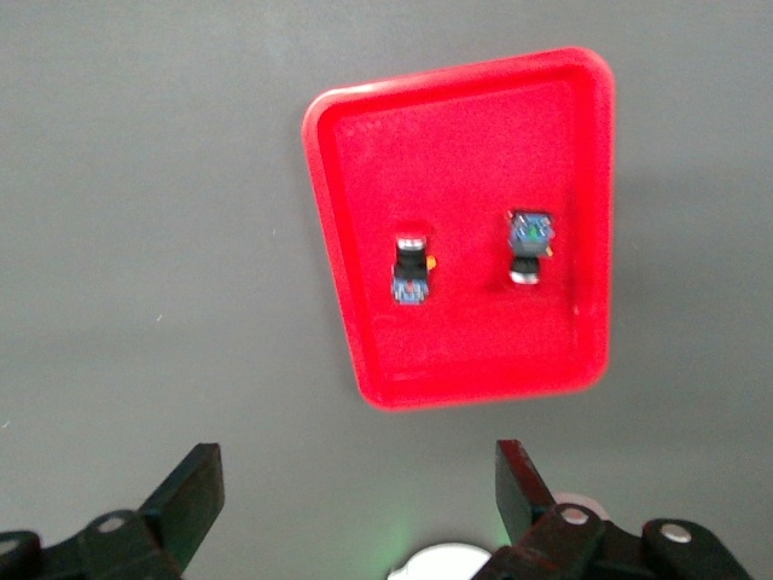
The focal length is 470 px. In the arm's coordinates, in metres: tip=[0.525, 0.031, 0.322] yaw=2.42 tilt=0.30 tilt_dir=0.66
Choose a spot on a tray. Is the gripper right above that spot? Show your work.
Tray: at (483, 158)
Where the gripper would land: (397, 238)
Error right in the image ≈ 0.081 m
Error up in the image ≈ 0.074 m
Image right, in the arm's axes = (cos(yaw), sin(yaw)) = (cos(2.42), sin(2.42)) = (-0.751, 0.661)
Image up, in the arm's axes = (-sin(yaw), cos(yaw)) = (-0.661, -0.751)
Move = error right × image right + error up × image up = 0.081 × (-0.751, 0.661) + 0.074 × (-0.661, -0.751) = (-0.110, -0.002) m
Target = tip + move = (0.525, 0.031) + (-0.110, -0.002) = (0.415, 0.029) m
Length of the move = √((-0.110)² + (-0.002)²) = 0.110 m
Lined up (within 0.02 m)? 0.110 ≥ 0.02, so no
